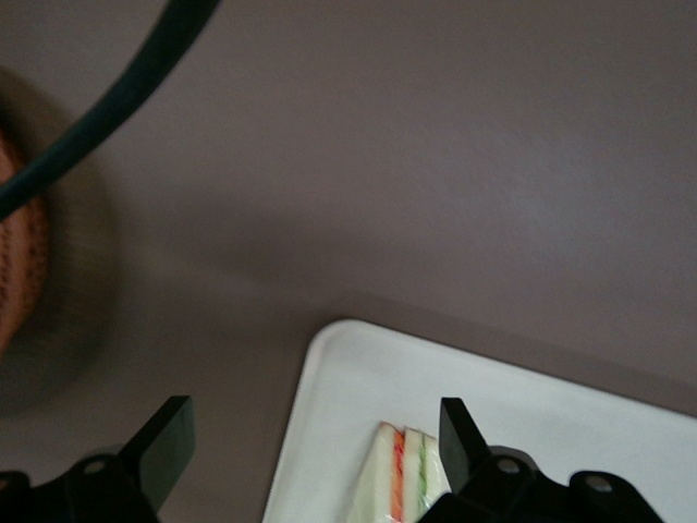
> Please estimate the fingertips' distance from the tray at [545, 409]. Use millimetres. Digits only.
222
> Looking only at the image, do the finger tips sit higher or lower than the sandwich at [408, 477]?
higher
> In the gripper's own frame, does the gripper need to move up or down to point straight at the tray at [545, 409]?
down
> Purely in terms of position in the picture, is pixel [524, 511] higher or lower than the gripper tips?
lower
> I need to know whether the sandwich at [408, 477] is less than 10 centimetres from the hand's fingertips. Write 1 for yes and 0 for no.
0
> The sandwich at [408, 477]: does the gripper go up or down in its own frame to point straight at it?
down
